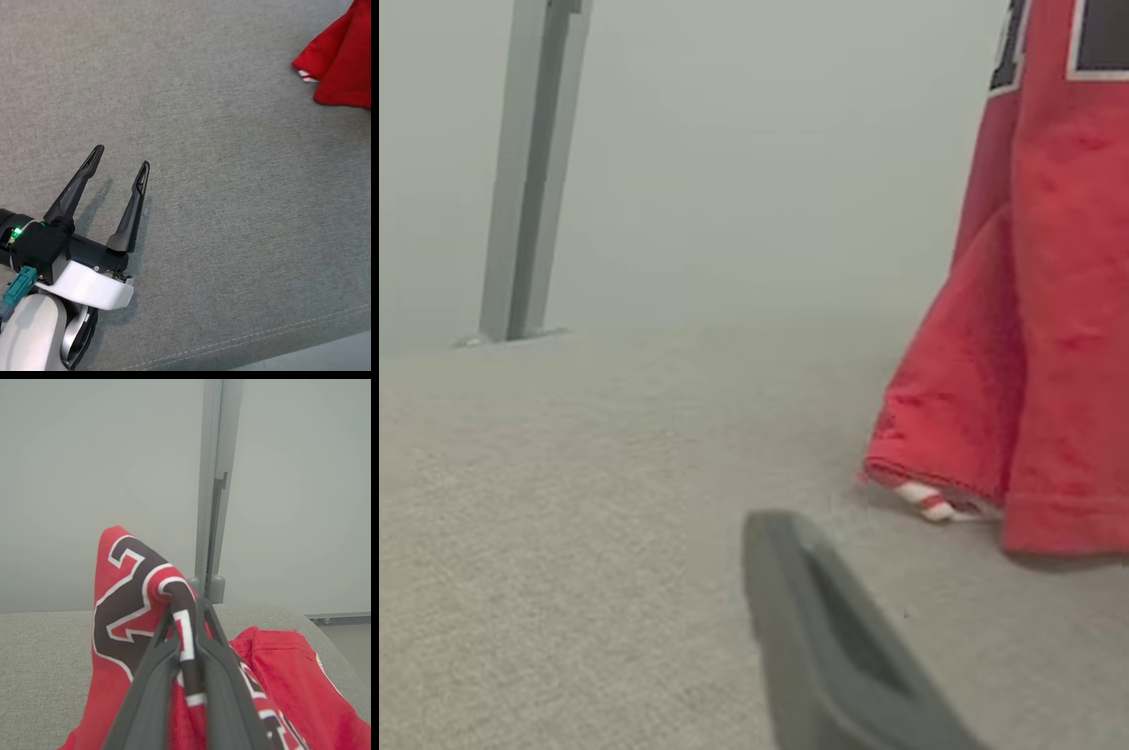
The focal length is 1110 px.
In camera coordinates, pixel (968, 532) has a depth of 36 cm.
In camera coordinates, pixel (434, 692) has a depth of 22 cm.
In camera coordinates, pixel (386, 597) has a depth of 25 cm.
